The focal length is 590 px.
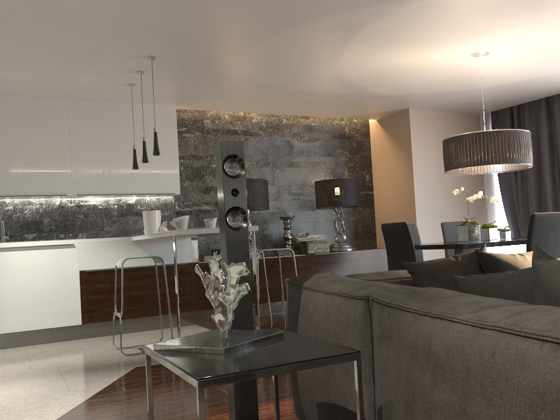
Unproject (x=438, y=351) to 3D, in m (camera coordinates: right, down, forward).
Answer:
(0.39, 0.35, 1.41)

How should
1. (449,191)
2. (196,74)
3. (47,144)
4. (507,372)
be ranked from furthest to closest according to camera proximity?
(449,191) > (47,144) > (196,74) > (507,372)

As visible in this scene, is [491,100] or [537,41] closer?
[537,41]

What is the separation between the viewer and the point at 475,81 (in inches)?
251

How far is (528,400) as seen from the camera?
1.07 meters

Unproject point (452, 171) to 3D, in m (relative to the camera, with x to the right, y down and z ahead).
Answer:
(1.60, -0.36, 5.38)

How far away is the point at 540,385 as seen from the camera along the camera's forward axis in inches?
41.0

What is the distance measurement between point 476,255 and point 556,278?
1377mm

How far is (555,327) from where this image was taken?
3.54 ft

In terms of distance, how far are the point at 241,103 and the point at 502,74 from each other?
297 centimetres

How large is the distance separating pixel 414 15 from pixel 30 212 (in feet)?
14.9

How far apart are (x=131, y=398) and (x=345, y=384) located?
1.94 meters

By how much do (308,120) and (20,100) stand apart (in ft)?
11.5

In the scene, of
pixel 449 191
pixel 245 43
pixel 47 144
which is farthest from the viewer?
pixel 449 191

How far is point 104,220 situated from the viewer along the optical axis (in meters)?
6.91

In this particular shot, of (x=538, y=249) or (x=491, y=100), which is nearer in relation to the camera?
(x=538, y=249)

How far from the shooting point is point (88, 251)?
20.2 ft

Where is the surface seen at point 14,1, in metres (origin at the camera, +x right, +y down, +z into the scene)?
(-1.69, -1.34, 3.99)

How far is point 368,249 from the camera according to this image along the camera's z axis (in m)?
7.70

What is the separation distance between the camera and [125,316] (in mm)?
6261

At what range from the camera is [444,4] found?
4.17m

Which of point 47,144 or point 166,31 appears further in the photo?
point 47,144

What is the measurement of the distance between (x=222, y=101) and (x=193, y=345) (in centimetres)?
540
